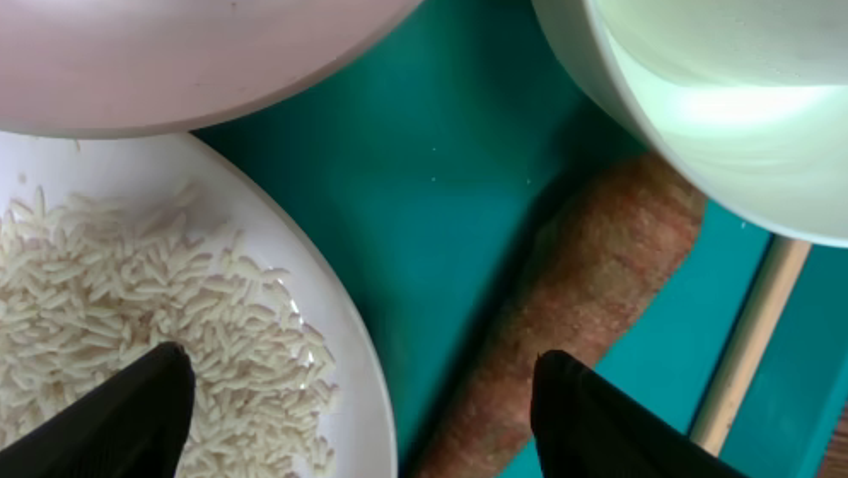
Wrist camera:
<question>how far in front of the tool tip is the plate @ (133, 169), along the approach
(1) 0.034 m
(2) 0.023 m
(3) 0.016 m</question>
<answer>1</answer>
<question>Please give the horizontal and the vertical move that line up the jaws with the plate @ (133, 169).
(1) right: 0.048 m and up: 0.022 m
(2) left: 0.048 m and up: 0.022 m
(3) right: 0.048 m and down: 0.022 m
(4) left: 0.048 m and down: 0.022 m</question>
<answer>2</answer>
